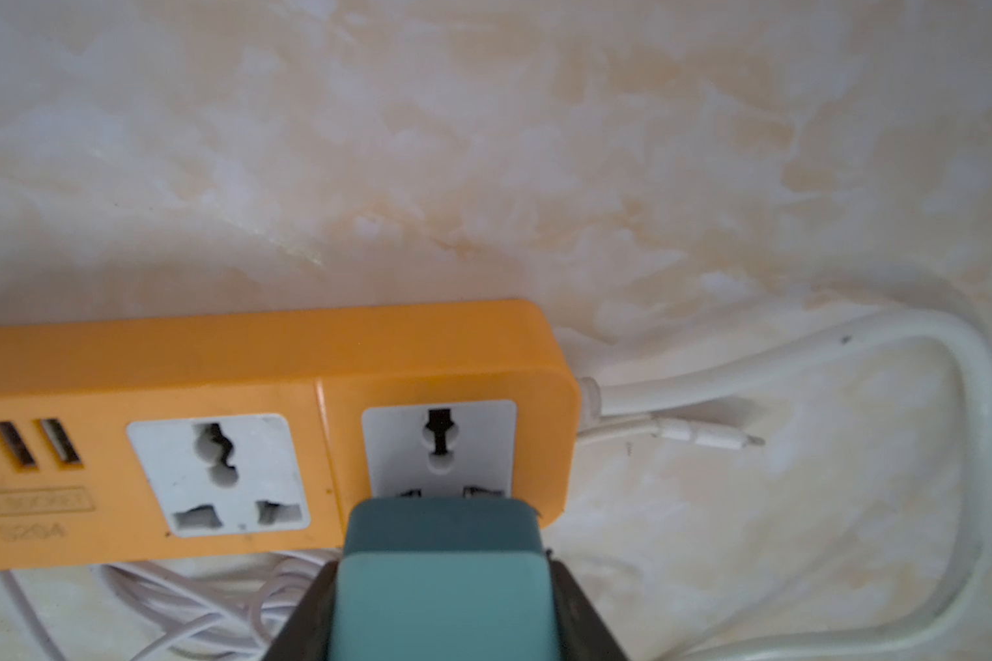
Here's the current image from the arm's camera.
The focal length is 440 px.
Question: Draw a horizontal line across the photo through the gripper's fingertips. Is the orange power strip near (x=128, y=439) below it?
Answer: no

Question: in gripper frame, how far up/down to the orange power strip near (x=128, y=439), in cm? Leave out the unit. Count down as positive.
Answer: -3.0

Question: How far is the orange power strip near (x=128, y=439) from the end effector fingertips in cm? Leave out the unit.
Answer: 7.4

